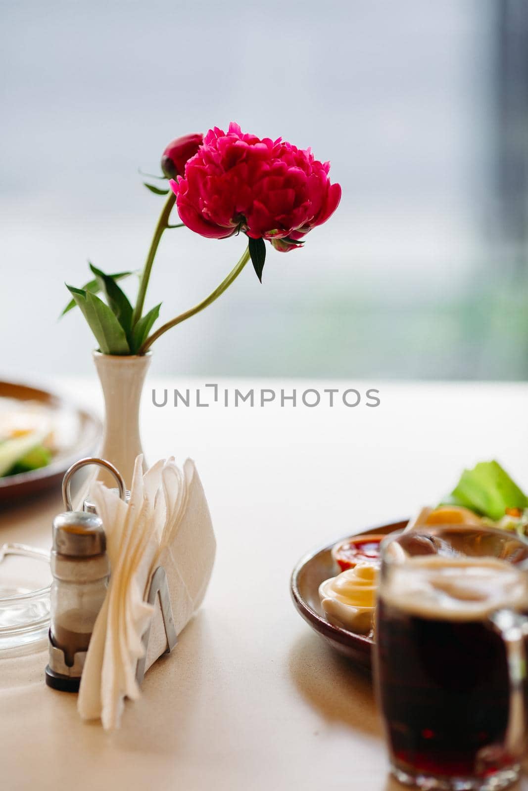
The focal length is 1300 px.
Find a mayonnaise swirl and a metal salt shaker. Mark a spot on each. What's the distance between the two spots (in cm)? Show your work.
Mayonnaise swirl: at (352, 597), depth ≈ 62.7 cm
Metal salt shaker: at (76, 585), depth ≈ 58.2 cm
Gap in the image plane ≈ 12.7 cm
Depth gap = 62.7 - 58.2 = 4.5 cm
Straight-line distance = sqrt(gap in the image plane^2 + depth gap^2) = sqrt(12.7^2 + 4.5^2) = 13.5 cm
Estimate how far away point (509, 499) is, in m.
0.779
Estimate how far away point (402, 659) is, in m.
0.503
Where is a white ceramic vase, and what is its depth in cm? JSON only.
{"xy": [120, 411], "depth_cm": 68.8}
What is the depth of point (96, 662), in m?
0.565
